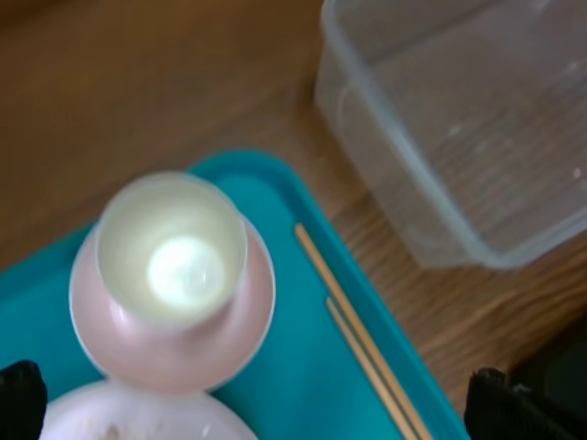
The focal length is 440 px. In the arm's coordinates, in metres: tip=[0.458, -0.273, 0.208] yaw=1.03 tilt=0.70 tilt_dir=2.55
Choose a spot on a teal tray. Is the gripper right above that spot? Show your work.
Teal tray: at (303, 397)
Where the gripper would land: (242, 357)
Gap right in the picture ≈ 0.043 m
Gap up in the picture ≈ -0.028 m
Picture right, in the arm's axes = (cos(yaw), sin(yaw)) = (cos(1.03), sin(1.03)) = (0.515, 0.857)
Picture up, in the arm's axes = (-sin(yaw), cos(yaw)) = (-0.857, 0.515)
Move = gap right · picture right + gap up · picture up = 0.043 · (0.515, 0.857) + (-0.028) · (-0.857, 0.515) = (0.046, 0.022) m
Target = tip + move = (0.458, -0.273) + (0.046, 0.022) = (0.504, -0.251) m
Length of the move = √(0.046² + 0.022²) = 0.051 m
Lined up (within 0.02 m)? 0.051 ≥ 0.02, so no
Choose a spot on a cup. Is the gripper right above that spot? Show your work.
Cup: at (170, 230)
Where the gripper would land: (242, 357)
Gap right in the picture ≈ -0.039 m
Gap up in the picture ≈ 0.064 m
Picture right, in the arm's axes = (cos(yaw), sin(yaw)) = (cos(1.03), sin(1.03)) = (0.515, 0.857)
Picture up, in the arm's axes = (-sin(yaw), cos(yaw)) = (-0.857, 0.515)
Move = gap right · picture right + gap up · picture up = -0.039 · (0.515, 0.857) + 0.064 · (-0.857, 0.515) = (-0.075, 0.000) m
Target = tip + move = (0.458, -0.273) + (-0.075, 0.000) = (0.383, -0.273) m
Length of the move = √((-0.075)² + 0.000²) = 0.075 m
Lined up (within 0.02 m)? 0.075 ≥ 0.02, so no
